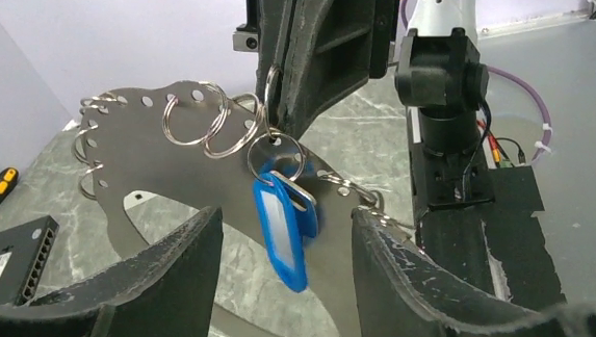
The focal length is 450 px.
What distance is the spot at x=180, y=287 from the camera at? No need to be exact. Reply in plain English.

About 10 centimeters.

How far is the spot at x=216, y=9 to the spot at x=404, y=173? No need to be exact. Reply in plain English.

Around 45 centimeters, point to point.

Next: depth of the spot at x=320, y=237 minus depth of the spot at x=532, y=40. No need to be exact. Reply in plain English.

I'd say -51 centimeters.

